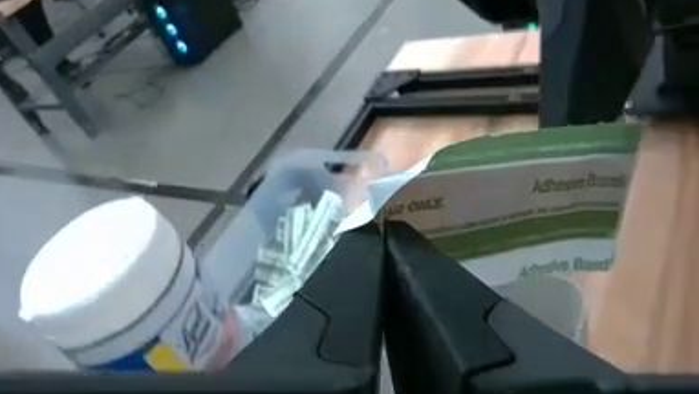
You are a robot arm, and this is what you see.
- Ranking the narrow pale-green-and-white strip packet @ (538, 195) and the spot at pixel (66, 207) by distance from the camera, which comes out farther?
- Probably the spot at pixel (66, 207).
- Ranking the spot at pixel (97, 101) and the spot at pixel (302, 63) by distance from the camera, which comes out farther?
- Probably the spot at pixel (97, 101).
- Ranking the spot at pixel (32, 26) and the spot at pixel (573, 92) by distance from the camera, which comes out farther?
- Probably the spot at pixel (32, 26).
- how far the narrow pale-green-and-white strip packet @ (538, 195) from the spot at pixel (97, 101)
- 12.9 feet
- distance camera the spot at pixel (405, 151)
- That's 2.3 feet.
